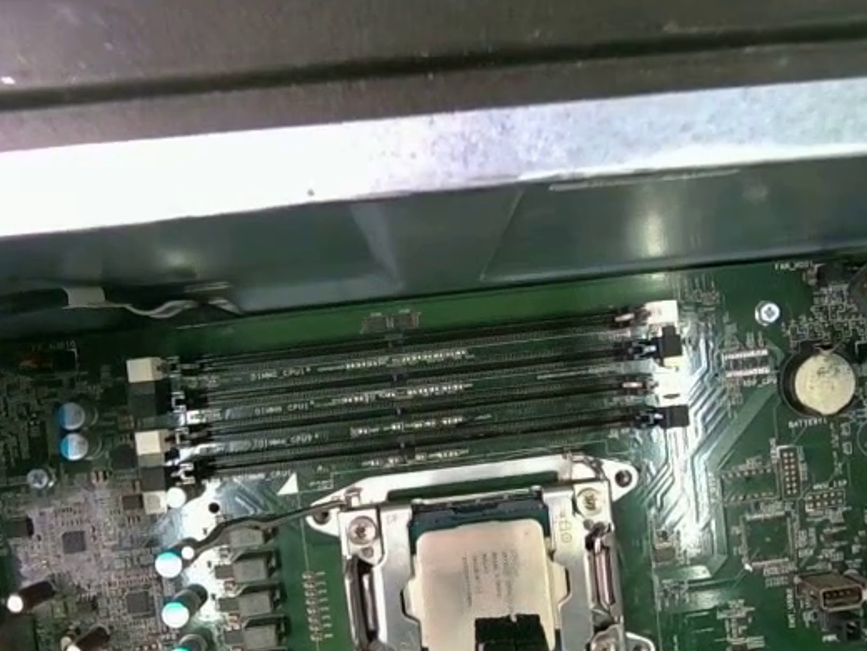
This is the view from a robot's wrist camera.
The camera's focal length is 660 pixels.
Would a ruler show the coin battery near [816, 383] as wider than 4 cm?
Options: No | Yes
No
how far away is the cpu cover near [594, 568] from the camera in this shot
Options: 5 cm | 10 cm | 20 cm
20 cm
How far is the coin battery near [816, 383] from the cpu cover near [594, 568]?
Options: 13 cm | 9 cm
9 cm
